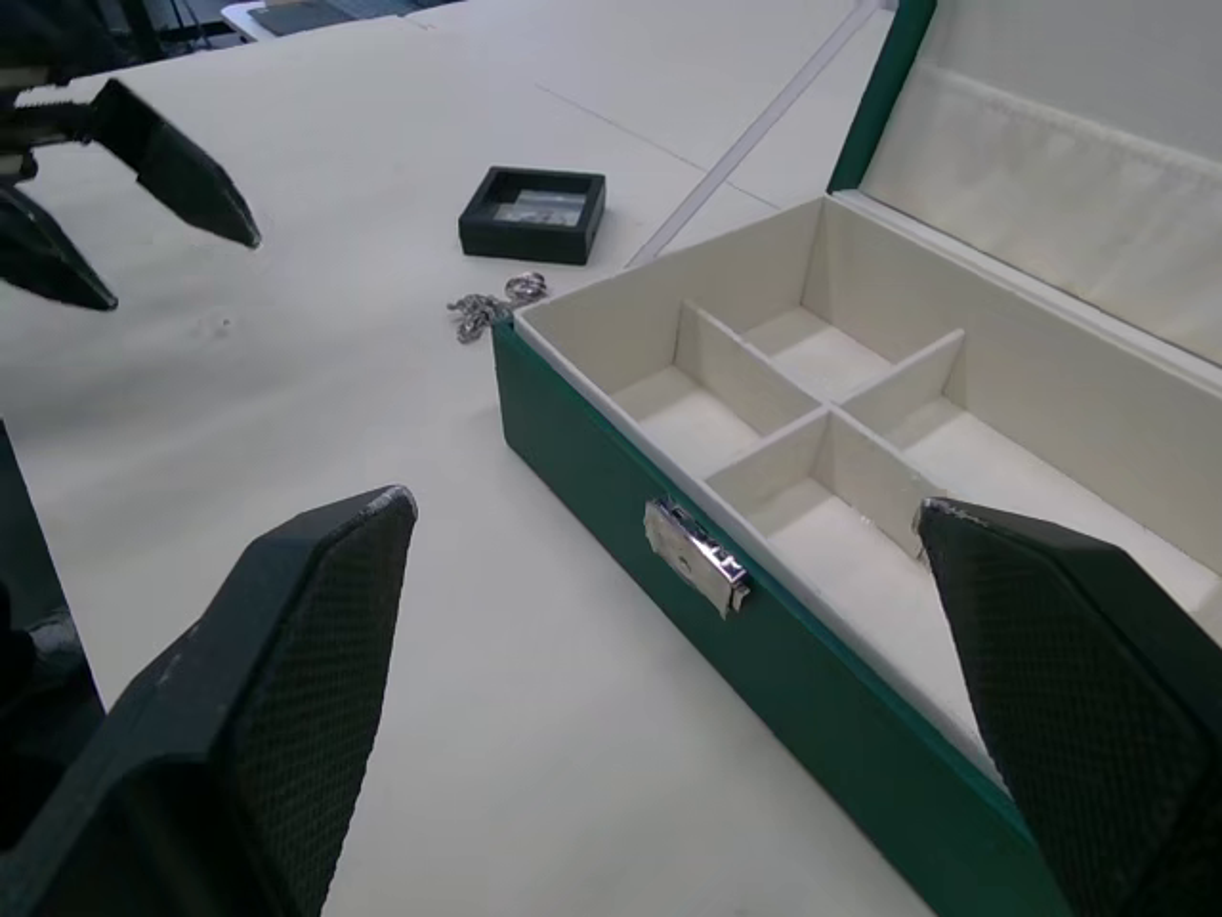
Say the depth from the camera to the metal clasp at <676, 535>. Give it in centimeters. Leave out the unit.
20.0

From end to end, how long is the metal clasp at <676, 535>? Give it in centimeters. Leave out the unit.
3.6

